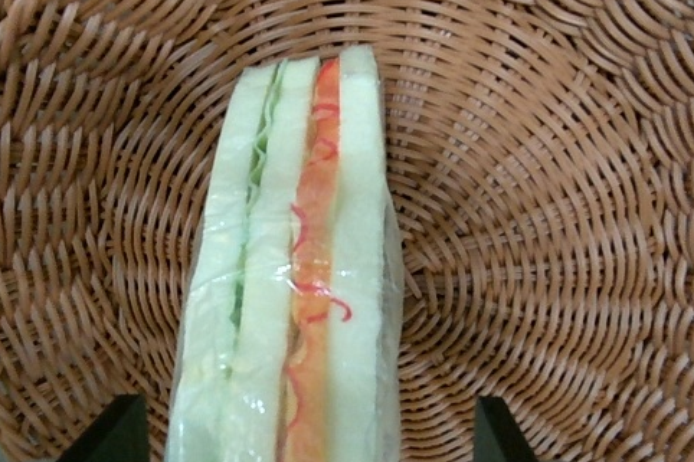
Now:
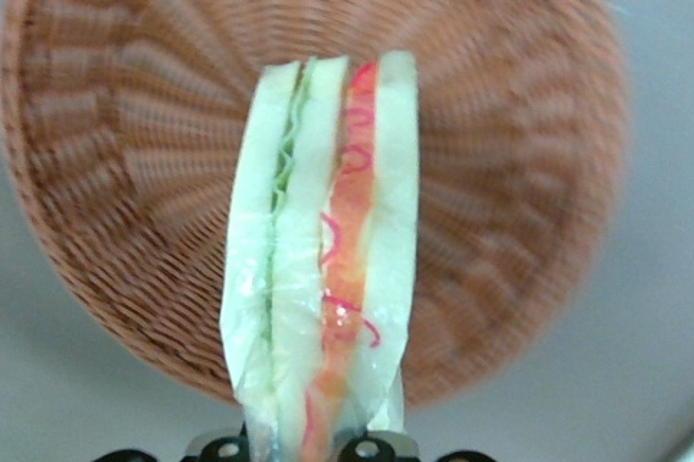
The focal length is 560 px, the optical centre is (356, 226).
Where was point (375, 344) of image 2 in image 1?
moved
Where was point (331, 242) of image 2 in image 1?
moved
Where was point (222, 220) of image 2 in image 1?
hidden
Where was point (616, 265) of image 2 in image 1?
out of view
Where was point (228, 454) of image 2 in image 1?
on the gripper
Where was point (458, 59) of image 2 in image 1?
[589, 198]
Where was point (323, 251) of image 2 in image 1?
moved
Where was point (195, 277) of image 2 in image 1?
hidden
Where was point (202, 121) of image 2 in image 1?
hidden
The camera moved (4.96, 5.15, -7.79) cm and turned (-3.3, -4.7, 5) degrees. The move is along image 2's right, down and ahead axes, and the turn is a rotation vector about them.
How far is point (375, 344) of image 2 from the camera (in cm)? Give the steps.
Same point in image 1: it moved, so can't triangulate
Depth ≈ 13.7 cm
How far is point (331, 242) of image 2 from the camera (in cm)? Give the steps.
Same point in image 1: it moved, so can't triangulate
Depth ≈ 14.7 cm
